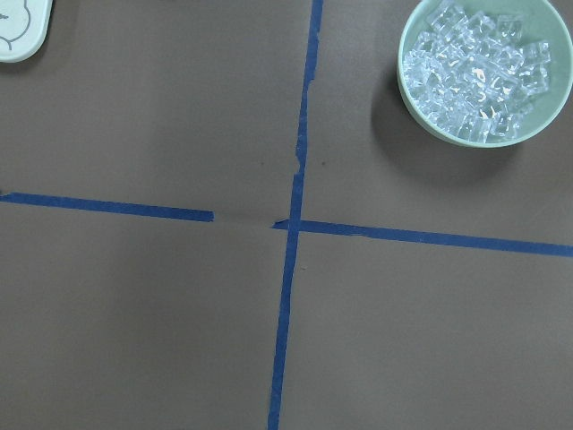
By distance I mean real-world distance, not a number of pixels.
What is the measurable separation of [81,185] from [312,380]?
0.267 metres

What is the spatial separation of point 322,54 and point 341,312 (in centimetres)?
23.2

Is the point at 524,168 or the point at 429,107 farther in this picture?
the point at 524,168

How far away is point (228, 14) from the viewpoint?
1.240 feet

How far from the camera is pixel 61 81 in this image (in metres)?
0.376

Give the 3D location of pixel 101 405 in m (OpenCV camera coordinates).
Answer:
(-0.163, 0.168, 0.361)

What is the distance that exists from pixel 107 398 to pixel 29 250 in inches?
5.84

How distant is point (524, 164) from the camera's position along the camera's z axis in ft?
1.210

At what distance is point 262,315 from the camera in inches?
14.32

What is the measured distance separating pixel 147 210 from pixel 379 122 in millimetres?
222

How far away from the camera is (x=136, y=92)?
1.230 ft

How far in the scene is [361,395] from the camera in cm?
36.0

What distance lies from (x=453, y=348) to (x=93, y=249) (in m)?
0.329

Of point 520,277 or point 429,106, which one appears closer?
point 429,106

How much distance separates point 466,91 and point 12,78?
0.401m

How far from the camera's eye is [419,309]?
14.28 inches

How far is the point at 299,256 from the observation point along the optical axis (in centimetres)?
36.6

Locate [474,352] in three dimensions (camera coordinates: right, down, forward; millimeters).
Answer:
(163, 121, 360)

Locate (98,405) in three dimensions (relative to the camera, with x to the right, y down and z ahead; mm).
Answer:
(-166, 168, 361)

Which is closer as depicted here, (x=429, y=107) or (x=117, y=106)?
(x=429, y=107)

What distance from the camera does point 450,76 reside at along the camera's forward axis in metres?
0.340
